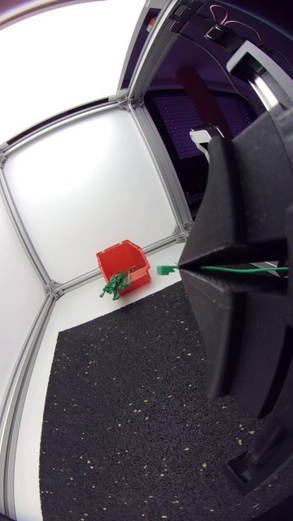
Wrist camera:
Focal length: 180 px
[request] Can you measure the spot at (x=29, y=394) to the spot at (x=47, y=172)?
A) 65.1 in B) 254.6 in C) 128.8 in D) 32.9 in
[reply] D)
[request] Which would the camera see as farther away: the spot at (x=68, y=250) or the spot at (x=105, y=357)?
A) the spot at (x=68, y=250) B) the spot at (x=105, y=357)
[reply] A)
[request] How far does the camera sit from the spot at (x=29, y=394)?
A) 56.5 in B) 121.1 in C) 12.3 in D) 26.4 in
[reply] C)
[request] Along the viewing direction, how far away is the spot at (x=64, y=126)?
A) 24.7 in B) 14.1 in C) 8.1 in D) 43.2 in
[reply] A)
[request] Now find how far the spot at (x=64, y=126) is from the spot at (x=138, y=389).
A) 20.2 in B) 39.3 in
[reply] B)
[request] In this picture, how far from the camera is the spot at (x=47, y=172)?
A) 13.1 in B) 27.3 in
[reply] B)
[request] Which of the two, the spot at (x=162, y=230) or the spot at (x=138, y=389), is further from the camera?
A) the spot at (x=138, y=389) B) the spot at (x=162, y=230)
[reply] B)
